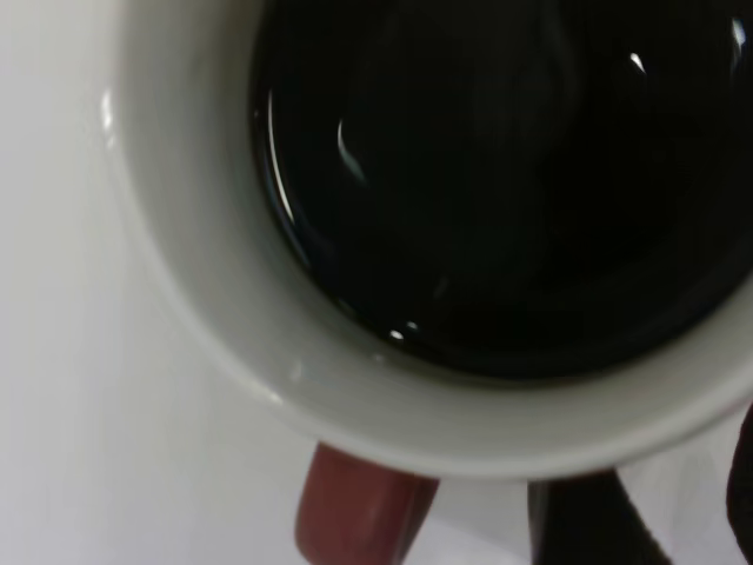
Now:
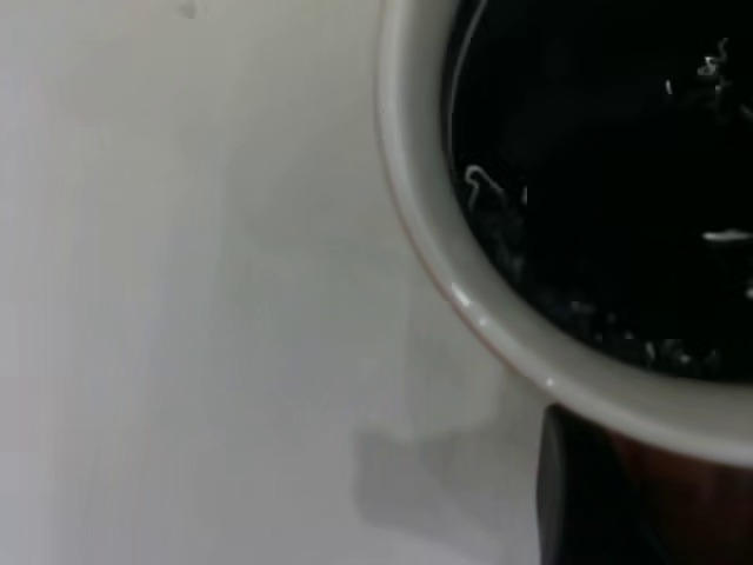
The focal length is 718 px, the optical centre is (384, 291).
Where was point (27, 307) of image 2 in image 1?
out of view
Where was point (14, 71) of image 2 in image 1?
out of view
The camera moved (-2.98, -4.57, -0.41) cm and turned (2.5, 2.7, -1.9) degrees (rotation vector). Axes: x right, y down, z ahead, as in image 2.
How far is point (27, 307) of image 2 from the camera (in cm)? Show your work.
Same point in image 1: out of view, so can't triangulate
Depth by eye ≈ 23.2 cm
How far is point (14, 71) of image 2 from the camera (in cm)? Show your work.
Same point in image 1: out of view, so can't triangulate
Depth by eye ≈ 22.4 cm
